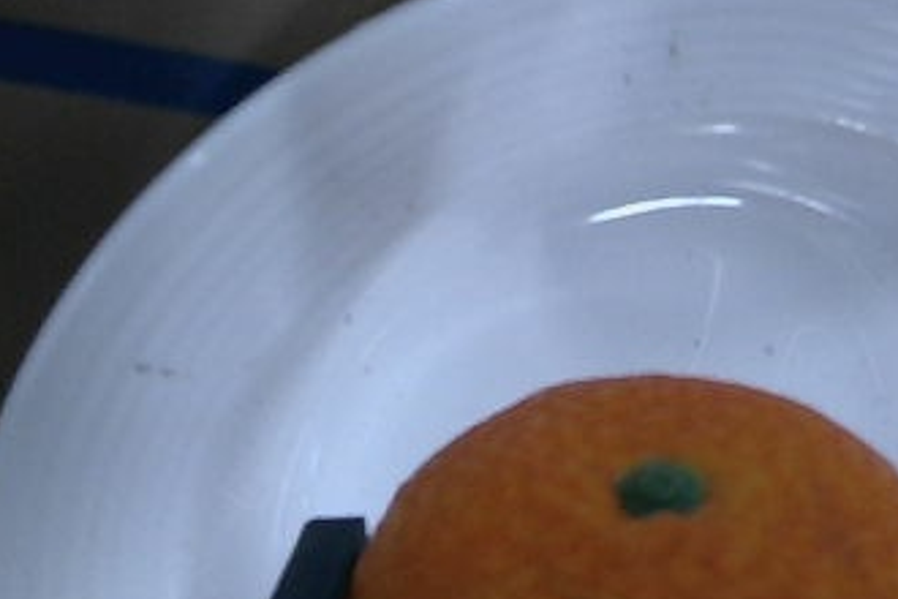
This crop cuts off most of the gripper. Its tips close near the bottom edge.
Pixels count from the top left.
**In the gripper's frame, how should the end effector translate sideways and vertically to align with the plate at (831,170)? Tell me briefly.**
You'd move 0.033 m right and 0.044 m up.

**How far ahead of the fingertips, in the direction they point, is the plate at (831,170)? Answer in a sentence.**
Along the gripper's pointing direction, the plate at (831,170) lies ahead of the fingertips by 0.050 m.

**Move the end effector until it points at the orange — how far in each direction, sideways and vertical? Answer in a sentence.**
Pointing the fingers straight at the orange calls for a shift of 0.003 m left and 0.018 m up.

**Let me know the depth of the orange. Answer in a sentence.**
The camera sees the orange at a depth of 0.123 m.

